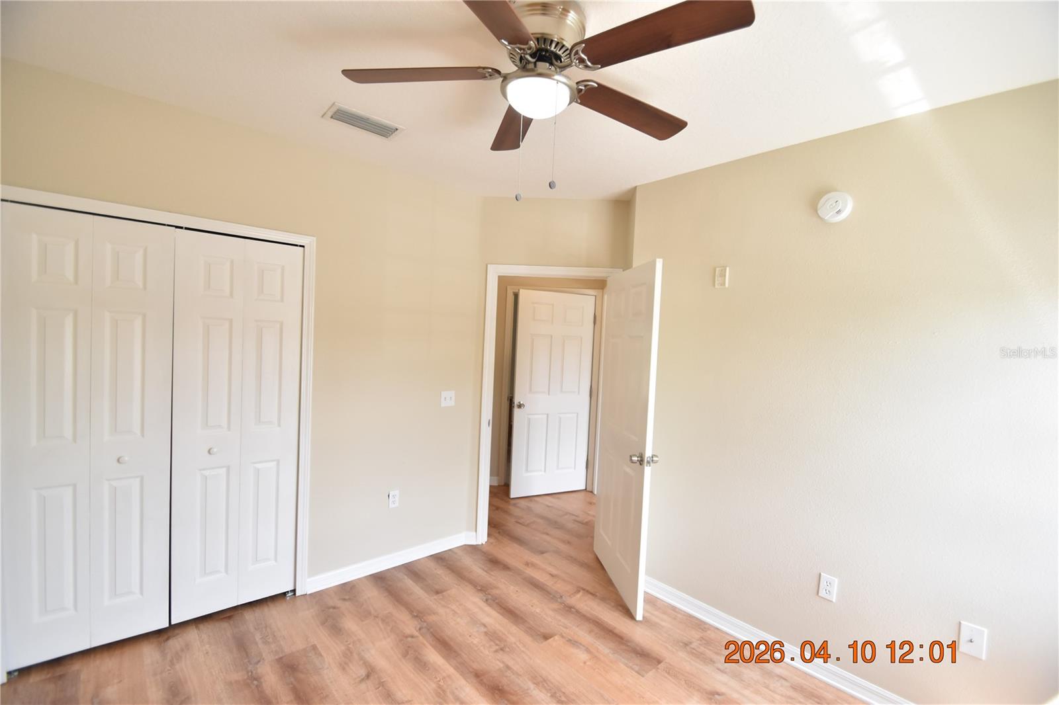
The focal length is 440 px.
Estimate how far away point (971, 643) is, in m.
1.77
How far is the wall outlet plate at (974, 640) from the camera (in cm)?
177.9
